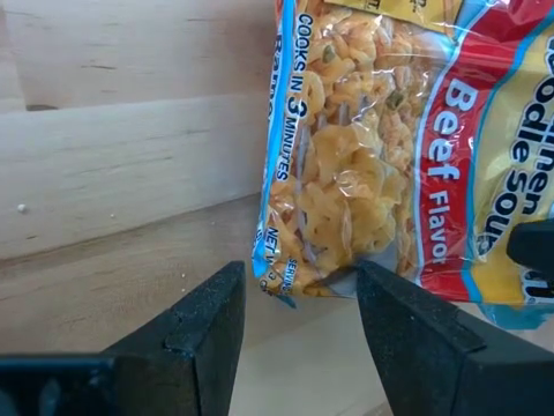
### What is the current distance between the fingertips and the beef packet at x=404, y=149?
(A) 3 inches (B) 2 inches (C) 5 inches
(B)

